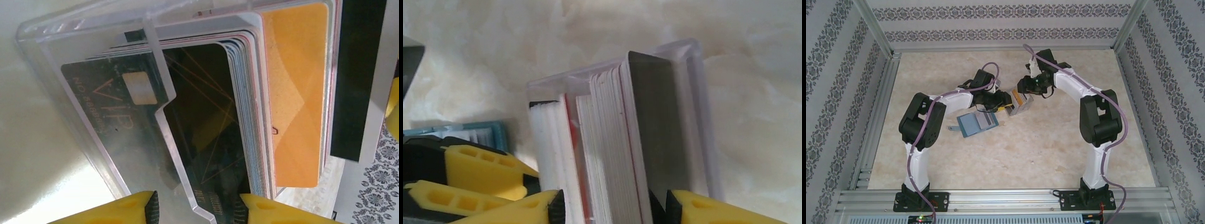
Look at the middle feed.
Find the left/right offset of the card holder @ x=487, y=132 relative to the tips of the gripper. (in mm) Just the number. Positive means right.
-102
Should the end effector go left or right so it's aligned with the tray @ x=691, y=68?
right
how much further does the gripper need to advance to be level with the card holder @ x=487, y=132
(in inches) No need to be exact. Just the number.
5
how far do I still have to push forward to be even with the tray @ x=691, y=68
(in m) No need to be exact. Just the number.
0.08
